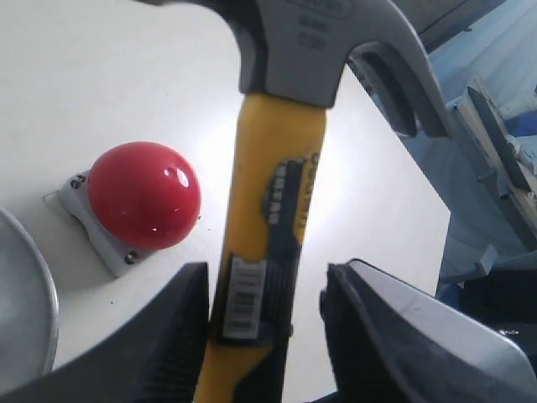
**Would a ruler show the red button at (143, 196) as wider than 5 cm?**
Yes.

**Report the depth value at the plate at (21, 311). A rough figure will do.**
Around 26 cm.

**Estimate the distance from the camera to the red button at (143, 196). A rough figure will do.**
Around 29 cm.

